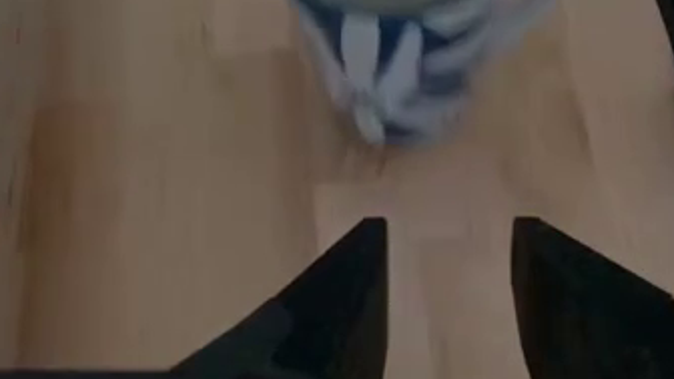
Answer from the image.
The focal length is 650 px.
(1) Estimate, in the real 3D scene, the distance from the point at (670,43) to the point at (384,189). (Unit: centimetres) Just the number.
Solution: 17.3
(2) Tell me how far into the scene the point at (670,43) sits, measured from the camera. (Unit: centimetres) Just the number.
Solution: 32.6
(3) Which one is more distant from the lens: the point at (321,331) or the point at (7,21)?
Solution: point at (7,21)
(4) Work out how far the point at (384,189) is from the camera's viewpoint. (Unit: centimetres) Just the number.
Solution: 31.4
